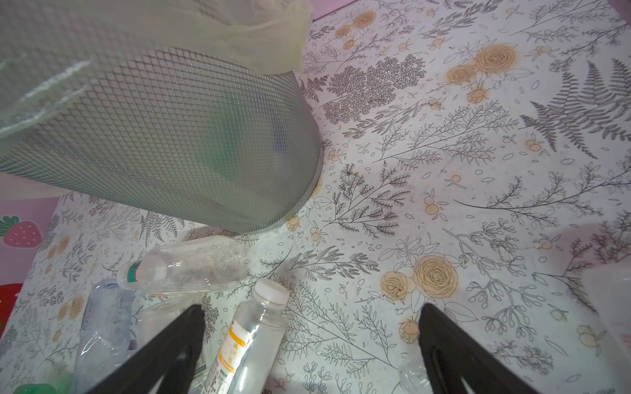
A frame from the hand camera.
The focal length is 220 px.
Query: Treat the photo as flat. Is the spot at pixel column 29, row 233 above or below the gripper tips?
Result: above
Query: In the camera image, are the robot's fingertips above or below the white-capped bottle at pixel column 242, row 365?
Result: above
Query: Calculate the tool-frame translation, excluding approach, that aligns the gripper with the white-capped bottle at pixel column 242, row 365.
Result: left: 6.9 centimeters and down: 14.9 centimeters
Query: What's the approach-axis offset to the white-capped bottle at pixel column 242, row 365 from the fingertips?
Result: ~6.0 centimeters
